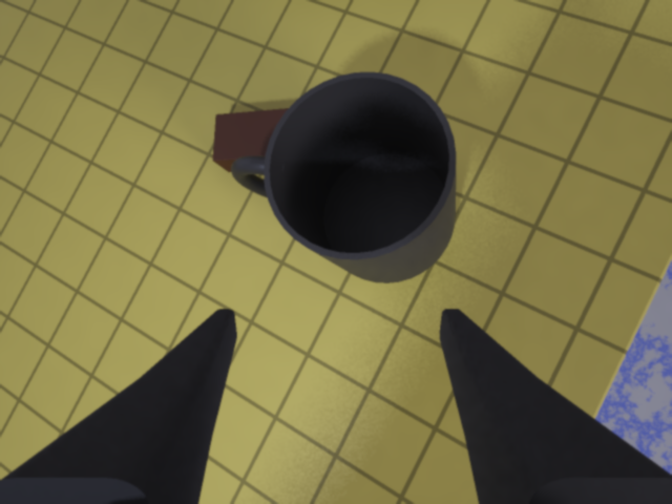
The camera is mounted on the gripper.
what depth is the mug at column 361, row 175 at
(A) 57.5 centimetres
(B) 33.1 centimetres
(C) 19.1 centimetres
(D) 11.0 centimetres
(B) 33.1 centimetres
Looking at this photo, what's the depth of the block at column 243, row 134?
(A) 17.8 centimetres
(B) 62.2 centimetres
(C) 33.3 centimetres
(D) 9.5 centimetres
(C) 33.3 centimetres
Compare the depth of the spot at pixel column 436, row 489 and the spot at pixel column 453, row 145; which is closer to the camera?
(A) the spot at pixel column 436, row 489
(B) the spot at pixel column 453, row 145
(B) the spot at pixel column 453, row 145
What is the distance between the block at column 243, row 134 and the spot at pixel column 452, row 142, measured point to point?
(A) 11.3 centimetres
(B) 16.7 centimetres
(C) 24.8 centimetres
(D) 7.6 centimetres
(B) 16.7 centimetres
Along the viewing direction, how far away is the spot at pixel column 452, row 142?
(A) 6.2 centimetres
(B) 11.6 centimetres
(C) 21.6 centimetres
(C) 21.6 centimetres
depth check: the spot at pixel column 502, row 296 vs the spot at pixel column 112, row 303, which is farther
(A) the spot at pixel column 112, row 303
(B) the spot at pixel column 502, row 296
(A) the spot at pixel column 112, row 303
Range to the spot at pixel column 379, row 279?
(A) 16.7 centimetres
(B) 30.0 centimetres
(B) 30.0 centimetres
